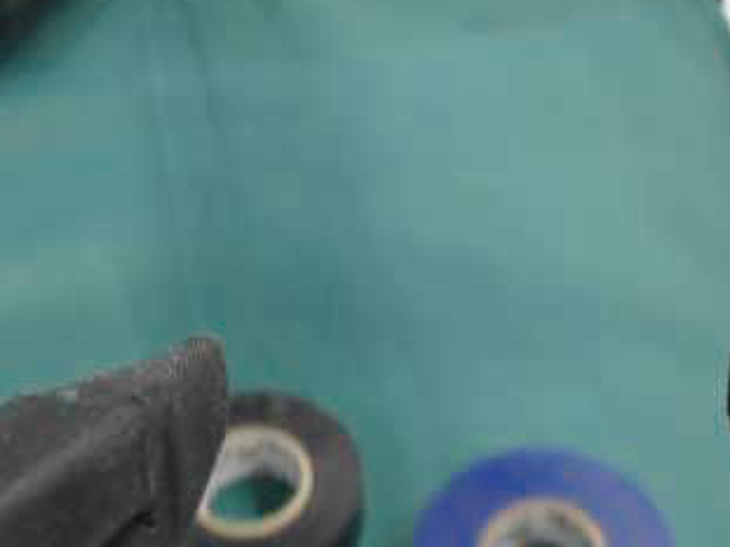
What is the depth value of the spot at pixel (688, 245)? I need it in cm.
approximately 52.9 cm

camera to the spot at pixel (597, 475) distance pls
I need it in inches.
approximately 17.4 in

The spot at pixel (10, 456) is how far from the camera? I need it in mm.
approximately 120 mm

